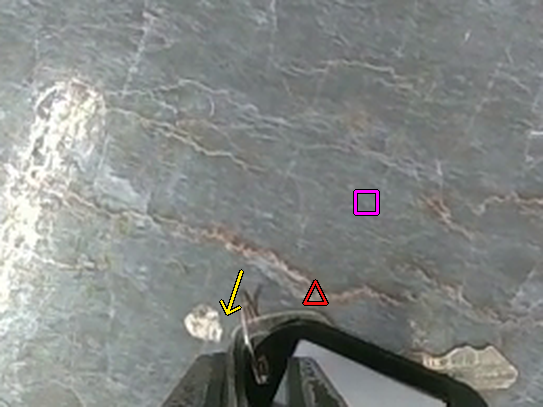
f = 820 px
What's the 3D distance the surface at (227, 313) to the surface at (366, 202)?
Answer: That's roughly 0.03 m.
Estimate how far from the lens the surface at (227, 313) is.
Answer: 0.15 m, roughly.
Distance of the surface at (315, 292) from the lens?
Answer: That's 0.15 m.
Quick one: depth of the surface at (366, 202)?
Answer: Somewhere near 0.15 m.
